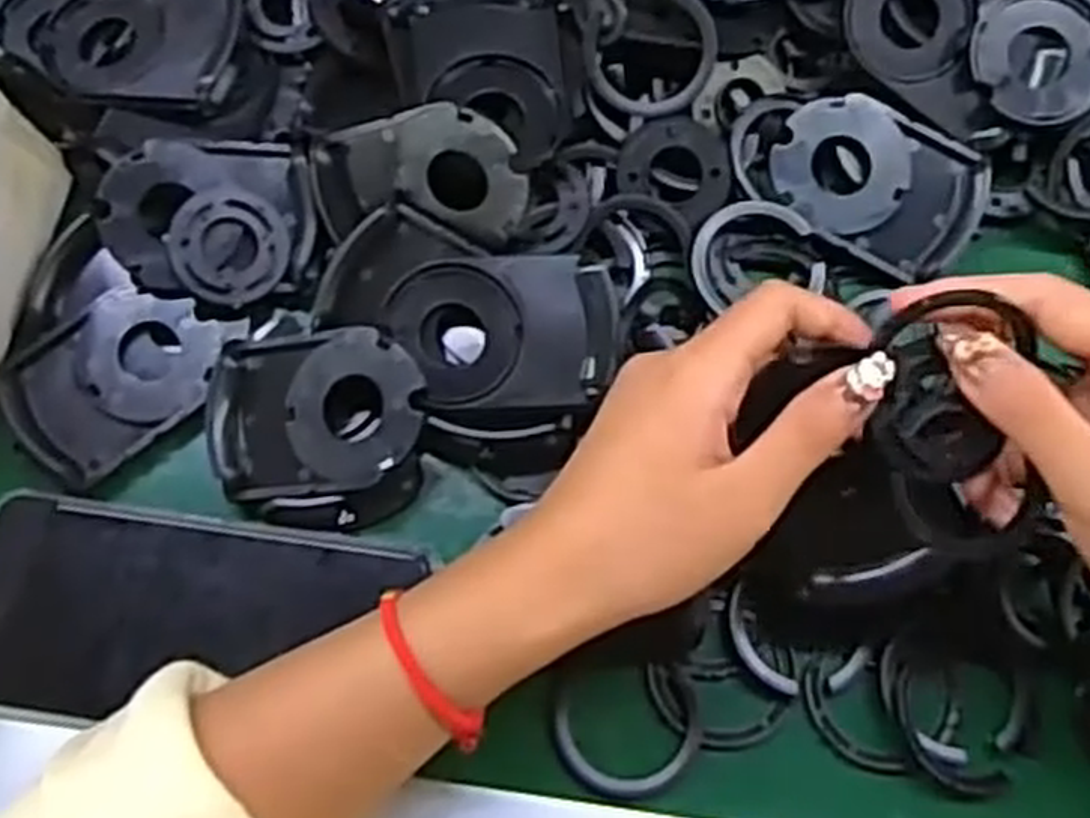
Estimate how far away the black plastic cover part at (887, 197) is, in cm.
44.4
